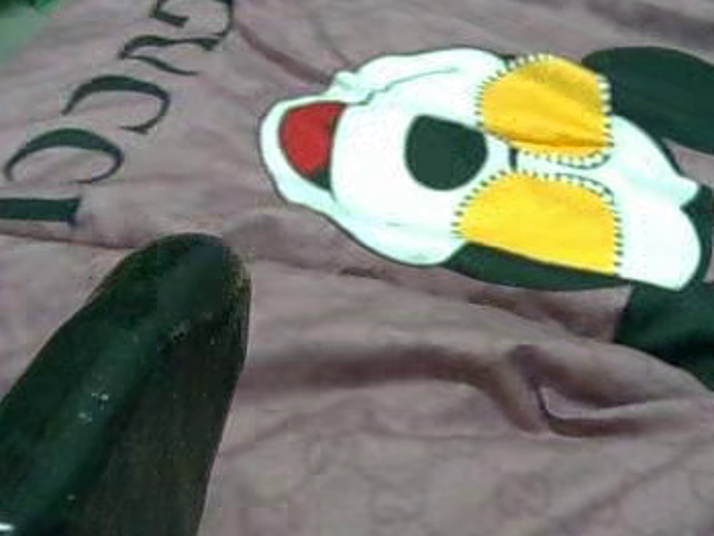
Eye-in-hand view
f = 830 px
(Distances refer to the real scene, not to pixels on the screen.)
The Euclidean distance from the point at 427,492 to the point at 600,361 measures 2.9 inches.
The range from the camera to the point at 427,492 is 9.3 inches.
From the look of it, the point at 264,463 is 10.0 inches from the camera.
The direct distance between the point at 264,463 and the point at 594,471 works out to 3.8 inches.
